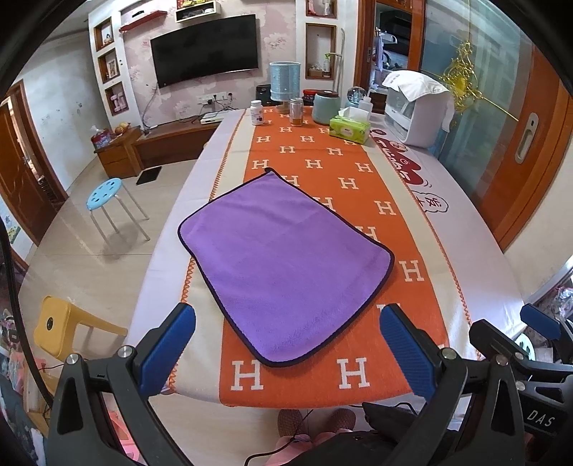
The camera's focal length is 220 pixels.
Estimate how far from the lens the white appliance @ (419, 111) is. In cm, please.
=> Approx. 57.5cm.
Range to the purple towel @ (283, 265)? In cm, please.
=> Approx. 37.7cm.
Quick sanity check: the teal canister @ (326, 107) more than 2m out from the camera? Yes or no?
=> No.
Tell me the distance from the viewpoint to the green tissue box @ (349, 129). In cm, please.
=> Approx. 66.4cm.
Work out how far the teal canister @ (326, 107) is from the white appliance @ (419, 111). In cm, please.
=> Approx. 36.0cm.
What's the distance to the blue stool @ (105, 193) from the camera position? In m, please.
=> Approx. 1.034m.
